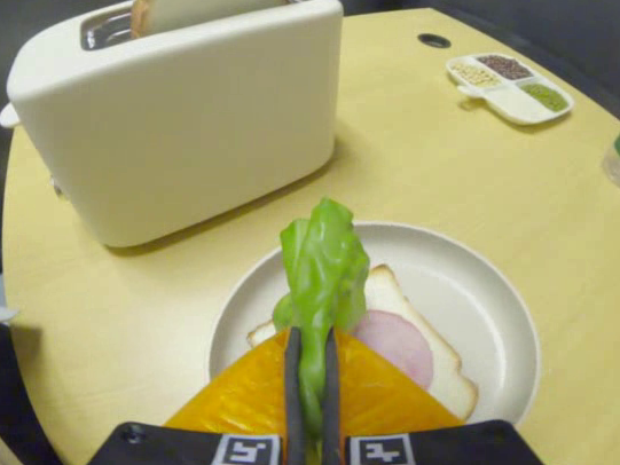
Checking: how far is the bread at (452, 381) from my camera right now? Answer in mm. Roughly is fine.

194mm from the camera.

Would the toaster at (186, 107) be more than 78mm from the camera in this shot? Reply YES or NO.

YES

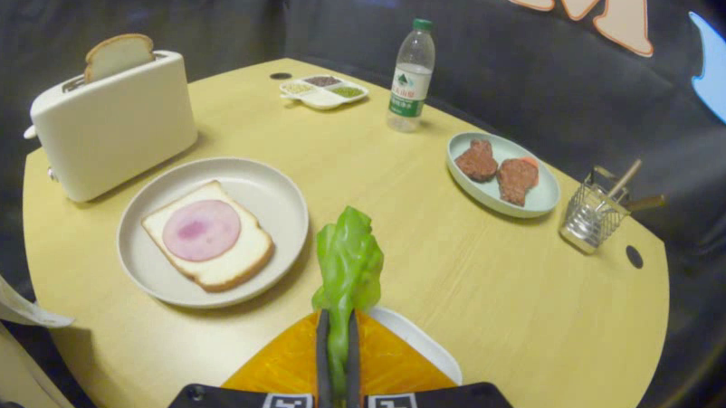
Checking: how far is the green cap at (423, 25) from my camera right now? Answer in mm. Roughly is fine.

368mm from the camera.

Would the round pale wooden table at (482, 289) be more than 500mm from the camera in this shot? Reply YES or NO.

NO

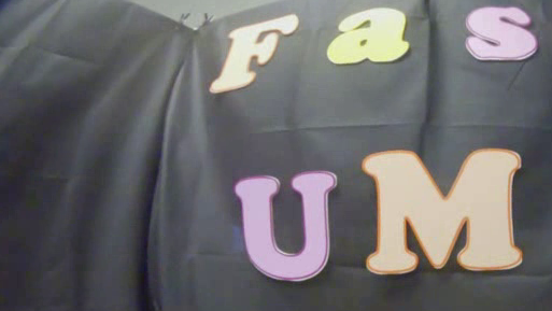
Checking: how far is the point at (499, 33) from my camera right now? Answer in mm. Roughly is fine.

786mm from the camera.

Would the point at (236, 28) be more than 2000mm from the camera in this shot? Reply YES or NO.

NO

